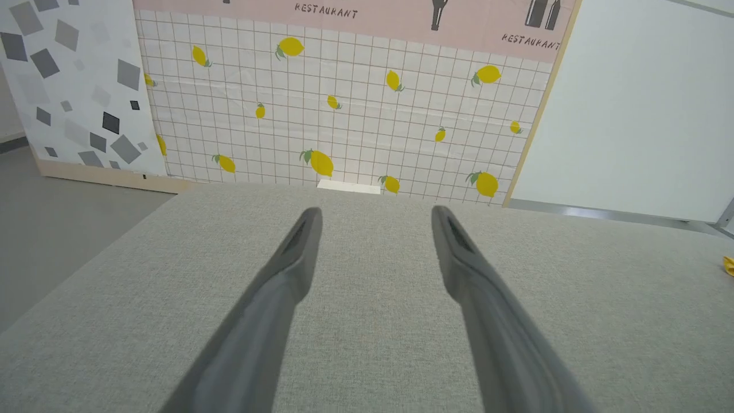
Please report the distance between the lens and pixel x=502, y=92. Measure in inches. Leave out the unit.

33.2

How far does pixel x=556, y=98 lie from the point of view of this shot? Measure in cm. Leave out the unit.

100.1

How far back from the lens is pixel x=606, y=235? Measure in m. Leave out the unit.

0.436

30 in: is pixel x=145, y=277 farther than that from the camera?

no

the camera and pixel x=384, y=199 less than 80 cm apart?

yes

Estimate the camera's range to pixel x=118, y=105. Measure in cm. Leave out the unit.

88.5

